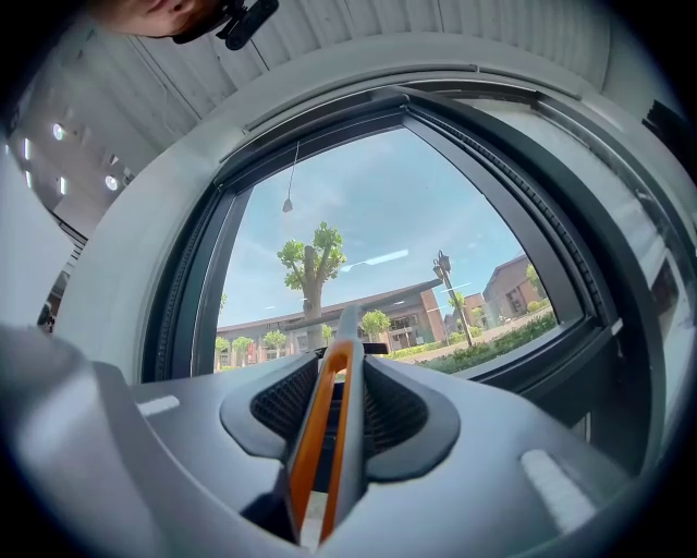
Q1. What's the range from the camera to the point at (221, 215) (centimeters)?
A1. 54.4cm.

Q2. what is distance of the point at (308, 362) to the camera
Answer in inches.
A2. 3.5in.

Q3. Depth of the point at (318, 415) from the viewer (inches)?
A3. 2.8in.

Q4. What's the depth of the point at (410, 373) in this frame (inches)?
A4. 2.7in.

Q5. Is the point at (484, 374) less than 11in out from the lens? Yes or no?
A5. Yes.

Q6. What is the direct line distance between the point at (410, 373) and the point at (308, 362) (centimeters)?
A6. 5.6cm.

